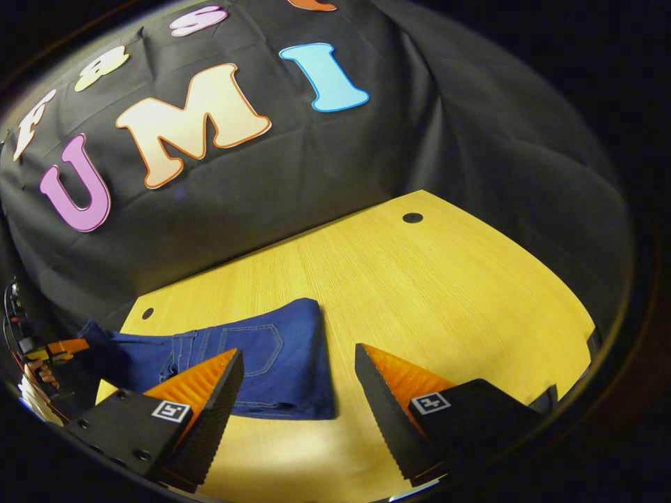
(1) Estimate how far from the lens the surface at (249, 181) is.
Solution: 52 cm
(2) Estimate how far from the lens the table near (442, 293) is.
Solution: 37 cm
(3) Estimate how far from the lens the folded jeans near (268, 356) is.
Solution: 29 cm
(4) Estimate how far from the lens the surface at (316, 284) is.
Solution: 47 cm
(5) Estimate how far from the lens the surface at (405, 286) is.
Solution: 41 cm
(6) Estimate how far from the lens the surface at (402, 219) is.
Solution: 60 cm
